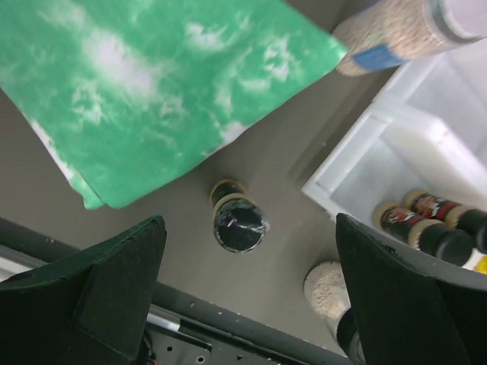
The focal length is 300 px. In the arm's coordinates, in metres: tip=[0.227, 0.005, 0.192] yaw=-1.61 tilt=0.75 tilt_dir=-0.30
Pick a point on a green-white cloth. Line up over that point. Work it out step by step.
Green-white cloth: at (132, 89)
Where the gripper would land: (212, 177)
Gap right in the picture: about -0.071 m
Gap up in the picture: about 0.084 m
Picture right, in the arm's axes = (cos(yaw), sin(yaw)) = (cos(-1.61), sin(-1.61)) = (-0.039, -0.999)
Picture up, in the arm's axes = (-sin(yaw), cos(yaw)) = (0.999, -0.039)
Move = gap right * picture right + gap up * picture up = -0.071 * (-0.039, -0.999) + 0.084 * (0.999, -0.039) = (0.087, 0.068) m
Target = tip + move = (0.227, 0.005) + (0.087, 0.068) = (0.314, 0.073) m
Distance to move = sqrt(0.087^2 + 0.068^2) = 0.110 m
Lined up already (within 0.02 m)? 0.110 >= 0.02, so no
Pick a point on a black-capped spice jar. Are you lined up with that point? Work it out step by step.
Black-capped spice jar: at (428, 236)
Where the gripper would land: (212, 177)
Gap right in the picture: about 0.195 m
Gap up in the picture: about -0.051 m
Picture right, in the arm's axes = (cos(yaw), sin(yaw)) = (cos(-1.61), sin(-1.61)) = (-0.039, -0.999)
Picture up, in the arm's axes = (-sin(yaw), cos(yaw)) = (0.999, -0.039)
Move = gap right * picture right + gap up * picture up = 0.195 * (-0.039, -0.999) + (-0.051) * (0.999, -0.039) = (-0.059, -0.193) m
Target = tip + move = (0.227, 0.005) + (-0.059, -0.193) = (0.168, -0.188) m
Distance to move = sqrt((-0.059)^2 + (-0.193)^2) = 0.202 m
Lined up (within 0.02 m)? 0.202 >= 0.02, so no
